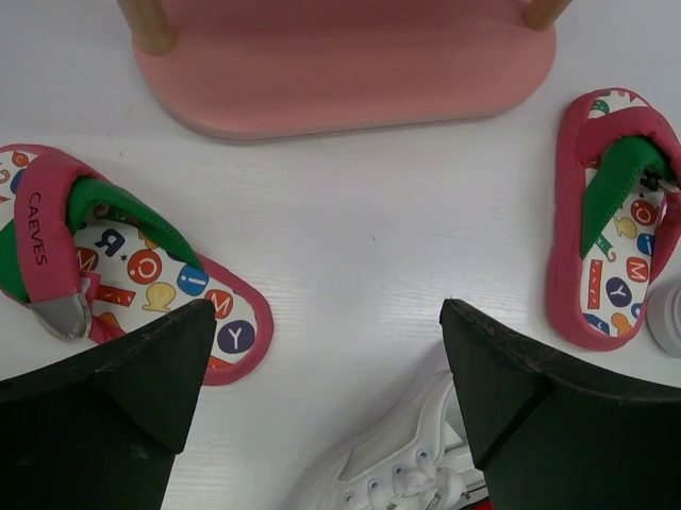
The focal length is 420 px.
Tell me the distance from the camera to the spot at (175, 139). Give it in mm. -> 362 mm.
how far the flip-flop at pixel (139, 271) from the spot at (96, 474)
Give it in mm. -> ~251 mm
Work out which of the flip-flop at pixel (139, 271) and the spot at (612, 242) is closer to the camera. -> The flip-flop at pixel (139, 271).
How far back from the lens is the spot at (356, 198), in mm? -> 376 mm, roughly.
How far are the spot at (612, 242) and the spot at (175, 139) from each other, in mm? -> roughly 395 mm
